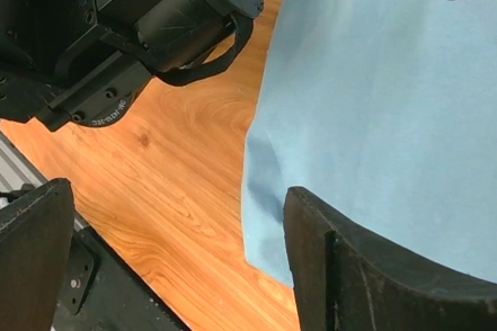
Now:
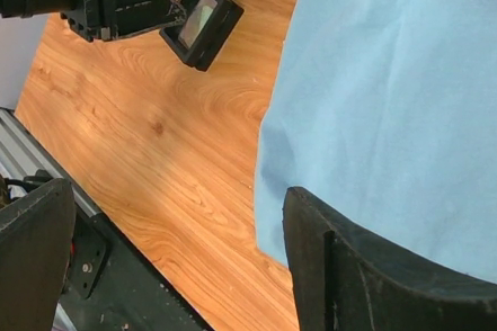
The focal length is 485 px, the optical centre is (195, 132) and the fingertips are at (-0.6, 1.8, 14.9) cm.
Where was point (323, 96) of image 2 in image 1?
[308, 107]
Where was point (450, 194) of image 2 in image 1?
[436, 204]
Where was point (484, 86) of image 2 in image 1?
[467, 96]
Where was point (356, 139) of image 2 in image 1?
[342, 150]
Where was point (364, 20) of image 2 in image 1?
[347, 30]
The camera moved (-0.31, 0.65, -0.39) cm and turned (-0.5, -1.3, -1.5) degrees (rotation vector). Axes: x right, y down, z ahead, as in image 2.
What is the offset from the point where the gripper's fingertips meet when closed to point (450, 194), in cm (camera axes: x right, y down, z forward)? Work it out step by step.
In image 1: (436, 204)
Lens distortion: small
With the camera's turn undone = (436, 204) rotated by (0.5, 1.3, 1.5) degrees = (448, 207)
Shift in y = 207 - 194 = 13 px
Pixels from centre = 207 - 132 = 75 px
Depth = (focal length * move down - pixels from centre * move ahead) / shift = (485 * 0.65 - 75 * (-0.39)) / 13 = (315.25 - (-29.25)) / 13 = 344.5 / 13 = 26.5 cm
Right of the camera = (x - centre x) * depth / focal length = (450 - 195) * 26.5 / 485 = 13.9 cm
Down from the camera = (y - centre y) * depth / focal length = (194 - 132) * 26.5 / 485 = 3.4 cm
Offset = (right, down, depth) - fingertips = (13.9, 3.4, 26.5) - (-0.6, 1.8, 14.9) = (14.5, 1.6, 11.6) cm
Between the fingers? no
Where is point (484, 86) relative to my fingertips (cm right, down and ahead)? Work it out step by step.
In image 1: (467, 96)
Lens distortion: small
With the camera's turn undone = (467, 96) rotated by (0.5, 1.3, 1.5) degrees = (483, 99)
Shift in y = 99 - 86 = 13 px
Pixels from centre = 99 - 132 = -33 px
Depth = (focal length * move down - pixels from centre * move ahead) / shift = (485 * 0.65 - (-33) * (-0.39)) / 13 = (315.25 - 12.87) / 13 = 302.38 / 13 = 23.3 cm
Right of the camera = (x - centre x) * depth / focal length = (484 - 195) * 23.3 / 485 = 13.9 cm
Down from the camera = (y - centre y) * depth / focal length = (86 - 132) * 23.3 / 485 = -2.2 cm
Offset = (right, down, depth) - fingertips = (13.9, -2.2, 23.3) - (-0.6, 1.8, 14.9) = (14.5, -4.0, 8.4) cm
Between the fingers? no
